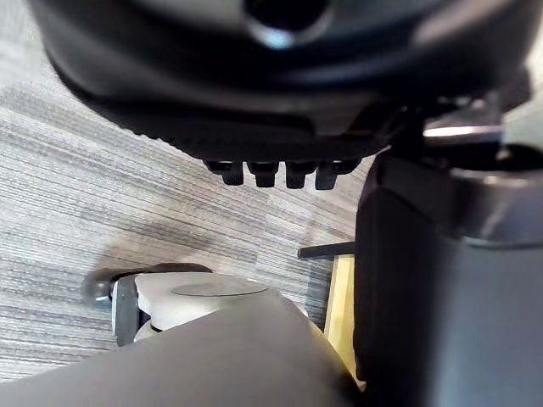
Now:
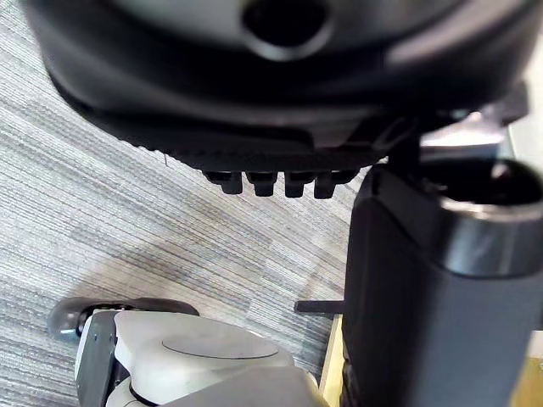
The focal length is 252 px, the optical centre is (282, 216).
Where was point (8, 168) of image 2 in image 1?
[4, 160]
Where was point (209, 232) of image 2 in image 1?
[208, 196]
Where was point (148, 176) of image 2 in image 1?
[138, 148]
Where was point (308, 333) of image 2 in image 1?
[313, 275]
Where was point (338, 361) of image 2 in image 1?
[342, 297]
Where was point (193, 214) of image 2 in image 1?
[190, 180]
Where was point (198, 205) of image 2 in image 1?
[192, 171]
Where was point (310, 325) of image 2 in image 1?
[313, 267]
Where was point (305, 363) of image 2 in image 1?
[312, 300]
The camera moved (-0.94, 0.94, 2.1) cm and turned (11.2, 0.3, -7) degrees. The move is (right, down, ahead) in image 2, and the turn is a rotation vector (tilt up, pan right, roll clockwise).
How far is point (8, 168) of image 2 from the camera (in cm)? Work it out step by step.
Match in image 1: (4, 160)
Lens distortion: too large to triangulate
Depth by eye ≈ 34.3 cm
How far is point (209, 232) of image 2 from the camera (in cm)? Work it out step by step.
Match in image 1: (208, 196)
Lens distortion: small
Corrected for the turn = (208, 196) rotated by (-11.2, -0.3, 7) degrees = (207, 236)
Disparity in y = 236 - 232 = 4 px, too small to triangulate
Depth by eye ≈ 45.4 cm
